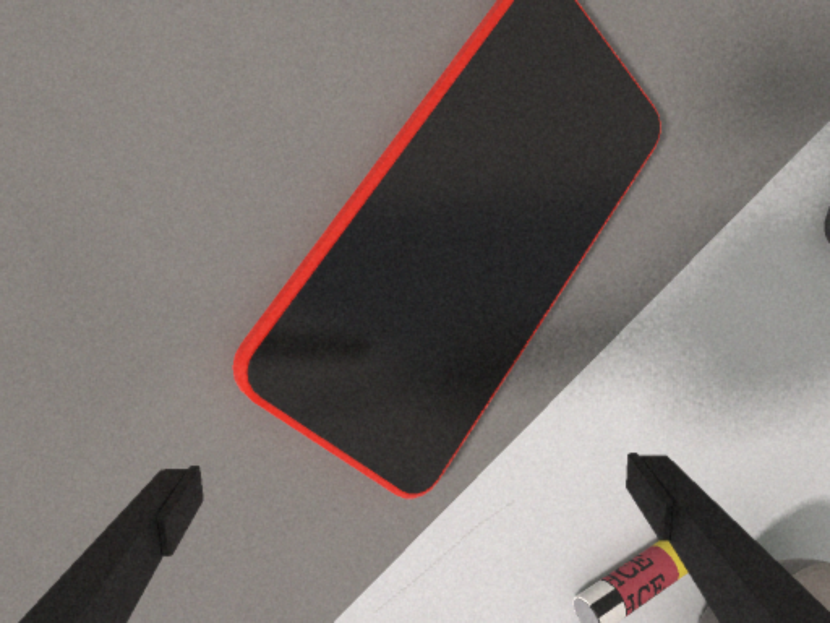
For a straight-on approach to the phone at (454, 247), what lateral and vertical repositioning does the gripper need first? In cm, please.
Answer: 1.2 to the right, 3.6 up
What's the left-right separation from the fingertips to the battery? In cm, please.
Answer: 7.7 to the right
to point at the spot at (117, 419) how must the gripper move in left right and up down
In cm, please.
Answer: 7.1 to the left, 0.1 up
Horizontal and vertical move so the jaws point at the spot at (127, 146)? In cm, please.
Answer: 6.5 to the left, 6.4 up
